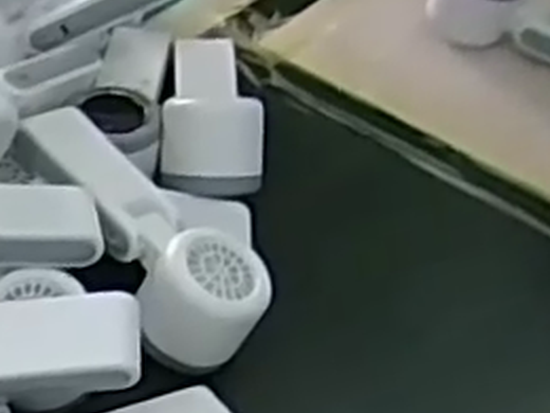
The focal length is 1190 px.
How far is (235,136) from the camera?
0.685 meters

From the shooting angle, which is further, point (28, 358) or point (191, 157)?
point (191, 157)

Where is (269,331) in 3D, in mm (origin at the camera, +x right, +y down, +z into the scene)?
(-3, 64, 608)

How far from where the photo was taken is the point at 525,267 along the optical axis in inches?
26.60

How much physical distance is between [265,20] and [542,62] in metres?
0.189

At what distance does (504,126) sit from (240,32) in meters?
0.193

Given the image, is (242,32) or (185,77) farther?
(242,32)

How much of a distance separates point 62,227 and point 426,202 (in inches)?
10.75

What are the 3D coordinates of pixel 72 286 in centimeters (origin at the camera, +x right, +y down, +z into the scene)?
(-9.6, 3.8, 55.9)

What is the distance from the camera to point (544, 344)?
2.132ft

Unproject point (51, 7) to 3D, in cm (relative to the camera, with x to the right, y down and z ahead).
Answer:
(-14.0, -12.6, 74.0)

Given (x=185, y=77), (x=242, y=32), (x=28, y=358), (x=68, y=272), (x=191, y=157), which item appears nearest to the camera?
(x=28, y=358)

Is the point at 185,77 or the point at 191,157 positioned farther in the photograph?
the point at 185,77

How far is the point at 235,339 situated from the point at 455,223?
20.4 cm

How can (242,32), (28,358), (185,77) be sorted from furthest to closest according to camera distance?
1. (242,32)
2. (185,77)
3. (28,358)

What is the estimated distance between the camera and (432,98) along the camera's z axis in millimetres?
878

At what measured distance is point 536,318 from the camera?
0.659m

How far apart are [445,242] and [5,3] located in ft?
1.034

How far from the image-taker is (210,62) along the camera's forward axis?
2.530 feet

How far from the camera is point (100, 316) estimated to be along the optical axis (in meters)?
0.518

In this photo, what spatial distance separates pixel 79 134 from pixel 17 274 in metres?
0.098

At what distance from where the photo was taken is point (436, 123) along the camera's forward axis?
0.877 m

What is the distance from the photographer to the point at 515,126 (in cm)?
83.4
